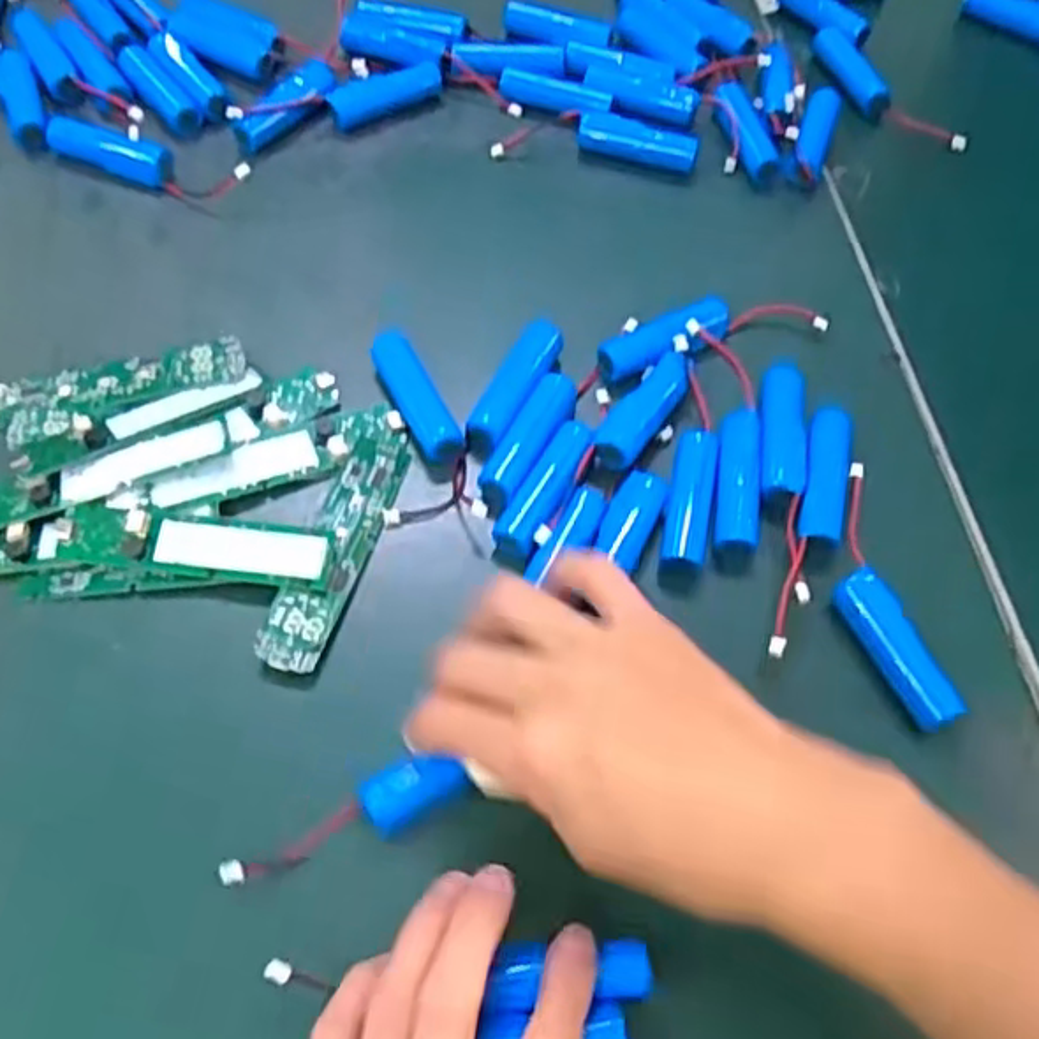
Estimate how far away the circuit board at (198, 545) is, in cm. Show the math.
Edges: (35, 537), (333, 553)
Real size ≈ 12.6 cm
Apparent size = √((333 - 35)² + (553 - 537)²) = 298 px
Focal length ≈ 990 px
Distance from the camera = focal length · real size / apparent size = 990 · 12.6 / 298 = 41.9 cm
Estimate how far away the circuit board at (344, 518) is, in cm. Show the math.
Edges: (392, 434), (276, 672)
Real size ≈ 11.4 cm
Apparent size = √((392 - 276)² + (672 - 434)²) = 265 px
Distance from the camera = focal length · real size / apparent size = 990 · 11.4 / 265 = 42.6 cm
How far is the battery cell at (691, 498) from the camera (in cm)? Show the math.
Edges: (698, 429), (681, 565)
Real size ≈ 6.1 cm
Apparent size = √((698 - 681)² + (565 - 429)²) = 137 px
Distance from the camera = focal length · real size / apparent size = 990 · 6.1 / 137 = 44.1 cm
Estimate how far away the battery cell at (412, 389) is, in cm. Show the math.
Edges: (378, 334), (452, 461)
Real size ≈ 6.8 cm
Apparent size = √((452 - 378)² + (461 - 334)²) = 147 px
Distance from the camera = focal length · real size / apparent size = 990 · 6.8 / 147 = 45.8 cm
